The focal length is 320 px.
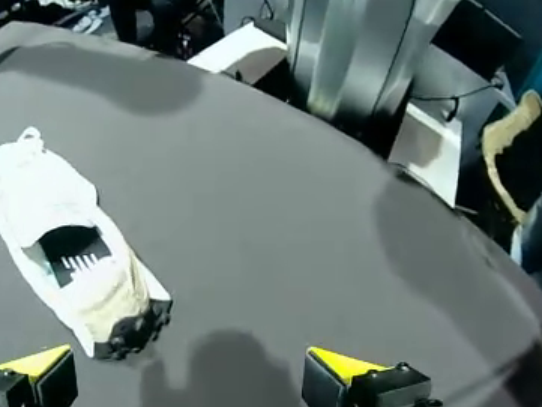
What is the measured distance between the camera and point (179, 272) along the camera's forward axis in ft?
0.940

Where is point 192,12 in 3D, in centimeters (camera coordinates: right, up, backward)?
(-38.5, 111.8, -156.5)

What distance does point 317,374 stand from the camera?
10.0cm

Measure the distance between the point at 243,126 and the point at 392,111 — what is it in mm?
534

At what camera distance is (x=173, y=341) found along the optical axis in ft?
0.818

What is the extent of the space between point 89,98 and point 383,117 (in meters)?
0.683

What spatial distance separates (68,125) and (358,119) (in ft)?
2.124

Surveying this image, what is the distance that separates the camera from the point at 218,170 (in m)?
0.361

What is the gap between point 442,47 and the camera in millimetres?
841

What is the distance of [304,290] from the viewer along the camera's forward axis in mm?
299

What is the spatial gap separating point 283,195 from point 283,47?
792 millimetres

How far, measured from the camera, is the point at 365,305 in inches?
11.86

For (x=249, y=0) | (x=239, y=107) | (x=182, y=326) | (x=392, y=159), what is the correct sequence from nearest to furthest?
1. (x=182, y=326)
2. (x=239, y=107)
3. (x=392, y=159)
4. (x=249, y=0)

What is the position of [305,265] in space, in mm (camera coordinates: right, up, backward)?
(36, -61, -314)

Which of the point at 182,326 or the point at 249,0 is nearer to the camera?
the point at 182,326

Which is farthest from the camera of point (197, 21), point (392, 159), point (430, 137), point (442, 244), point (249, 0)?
point (197, 21)

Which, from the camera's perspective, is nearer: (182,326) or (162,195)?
(182,326)

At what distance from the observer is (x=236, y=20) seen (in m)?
1.150

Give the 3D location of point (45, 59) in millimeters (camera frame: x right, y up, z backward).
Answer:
(-419, 306, -465)

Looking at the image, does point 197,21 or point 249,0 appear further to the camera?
point 197,21

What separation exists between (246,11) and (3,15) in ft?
7.836

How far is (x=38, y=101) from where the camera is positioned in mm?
393

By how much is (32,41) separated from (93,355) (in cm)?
71.3
